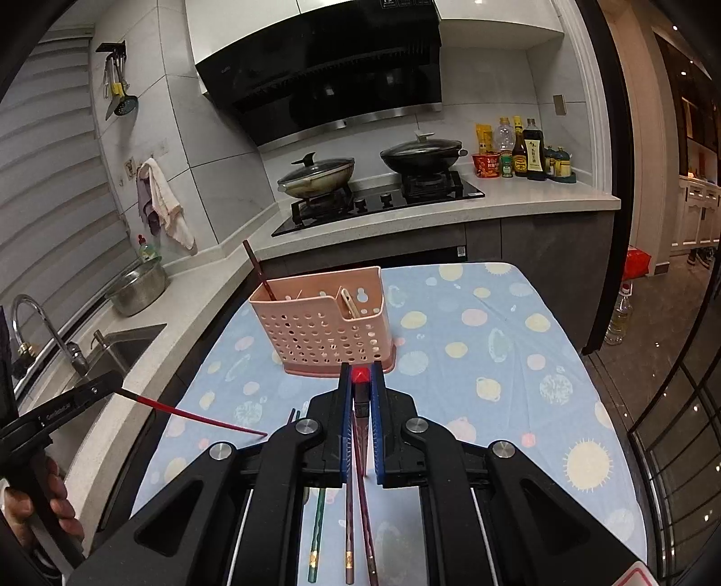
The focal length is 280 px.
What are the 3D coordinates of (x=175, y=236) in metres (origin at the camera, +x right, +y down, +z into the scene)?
(-0.695, -0.246, 0.849)

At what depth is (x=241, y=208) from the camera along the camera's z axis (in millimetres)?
1047

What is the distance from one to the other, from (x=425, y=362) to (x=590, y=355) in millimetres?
1262

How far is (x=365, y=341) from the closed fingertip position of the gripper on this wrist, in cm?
24.9

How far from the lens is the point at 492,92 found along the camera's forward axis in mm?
945

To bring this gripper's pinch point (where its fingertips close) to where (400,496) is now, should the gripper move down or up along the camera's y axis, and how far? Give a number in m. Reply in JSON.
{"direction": "down", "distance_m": 0.171}

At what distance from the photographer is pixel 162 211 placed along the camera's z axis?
76.0 centimetres

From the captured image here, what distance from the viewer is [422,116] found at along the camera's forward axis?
107.0 centimetres

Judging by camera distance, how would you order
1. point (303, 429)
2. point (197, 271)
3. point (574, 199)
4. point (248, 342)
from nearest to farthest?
1. point (303, 429)
2. point (248, 342)
3. point (574, 199)
4. point (197, 271)

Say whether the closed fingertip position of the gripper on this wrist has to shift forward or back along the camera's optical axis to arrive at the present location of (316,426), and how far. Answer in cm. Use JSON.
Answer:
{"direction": "back", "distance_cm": 5.6}

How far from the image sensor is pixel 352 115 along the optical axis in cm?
104.4

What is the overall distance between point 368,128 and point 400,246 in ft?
2.327

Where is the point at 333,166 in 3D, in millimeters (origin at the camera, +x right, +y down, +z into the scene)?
(-108, -509, 952)

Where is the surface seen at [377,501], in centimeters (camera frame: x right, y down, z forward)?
(1.7, 21.3, 24.7)

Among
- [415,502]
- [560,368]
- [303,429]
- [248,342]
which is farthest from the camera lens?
[248,342]

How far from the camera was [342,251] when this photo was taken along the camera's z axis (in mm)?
870

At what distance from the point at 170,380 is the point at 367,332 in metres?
0.438

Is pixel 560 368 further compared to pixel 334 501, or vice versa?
pixel 560 368

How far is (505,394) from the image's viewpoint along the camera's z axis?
1.046ft

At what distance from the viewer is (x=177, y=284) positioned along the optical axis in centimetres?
83.7

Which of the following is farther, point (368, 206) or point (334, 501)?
point (368, 206)

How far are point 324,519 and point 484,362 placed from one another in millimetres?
297

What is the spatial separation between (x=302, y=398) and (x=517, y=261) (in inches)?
31.55

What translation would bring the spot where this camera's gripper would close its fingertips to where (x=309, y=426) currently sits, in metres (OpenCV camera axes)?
(-0.016, -0.002, -0.057)

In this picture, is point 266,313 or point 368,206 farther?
point 368,206

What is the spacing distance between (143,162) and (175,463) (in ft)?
3.320

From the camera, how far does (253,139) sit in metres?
1.099
